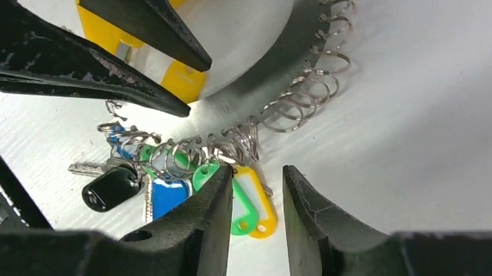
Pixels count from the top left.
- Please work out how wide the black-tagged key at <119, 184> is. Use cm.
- 2.1 cm
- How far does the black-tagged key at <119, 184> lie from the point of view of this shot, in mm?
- 208 mm
